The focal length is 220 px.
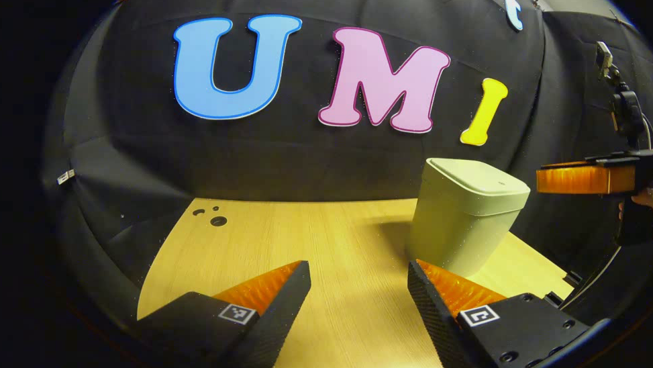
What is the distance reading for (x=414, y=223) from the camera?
1.688 feet

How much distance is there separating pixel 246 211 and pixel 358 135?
1.507 ft

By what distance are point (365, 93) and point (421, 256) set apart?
1.647 ft

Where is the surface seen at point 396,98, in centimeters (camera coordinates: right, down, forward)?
(19.4, -27.4, 53.8)

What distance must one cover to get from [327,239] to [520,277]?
1.947ft

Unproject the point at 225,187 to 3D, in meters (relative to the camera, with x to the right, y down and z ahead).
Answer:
(-0.337, 0.019, 0.659)

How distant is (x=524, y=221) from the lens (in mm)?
745

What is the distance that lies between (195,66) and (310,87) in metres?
0.31

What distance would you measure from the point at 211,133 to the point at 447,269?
70.8 centimetres

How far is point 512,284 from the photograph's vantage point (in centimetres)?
35.1

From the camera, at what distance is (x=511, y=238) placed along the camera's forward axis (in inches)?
20.99

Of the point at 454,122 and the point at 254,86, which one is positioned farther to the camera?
the point at 454,122

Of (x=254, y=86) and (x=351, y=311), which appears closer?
(x=351, y=311)

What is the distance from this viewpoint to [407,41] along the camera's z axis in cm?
44.1

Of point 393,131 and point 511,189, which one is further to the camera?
point 393,131

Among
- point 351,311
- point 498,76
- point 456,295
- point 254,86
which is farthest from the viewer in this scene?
point 498,76

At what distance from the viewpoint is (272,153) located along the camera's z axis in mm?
602

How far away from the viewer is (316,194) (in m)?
0.72

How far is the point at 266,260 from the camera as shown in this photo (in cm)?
50.0

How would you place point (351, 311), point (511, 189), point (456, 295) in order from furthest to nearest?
point (351, 311) → point (511, 189) → point (456, 295)

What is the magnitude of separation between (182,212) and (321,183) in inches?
20.40

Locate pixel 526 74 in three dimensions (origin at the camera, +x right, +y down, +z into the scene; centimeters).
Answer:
(87.0, -54.5, 51.0)

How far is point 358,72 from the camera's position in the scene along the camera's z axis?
48.1cm
